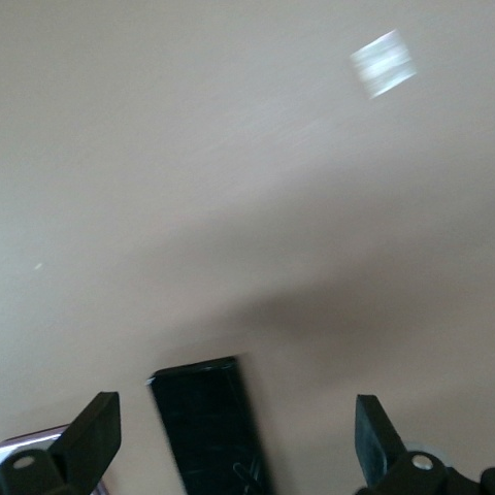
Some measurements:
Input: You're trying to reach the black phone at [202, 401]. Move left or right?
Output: left
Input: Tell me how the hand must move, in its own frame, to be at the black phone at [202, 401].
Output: 1.4 inches left, 2.4 inches down, 5.1 inches forward
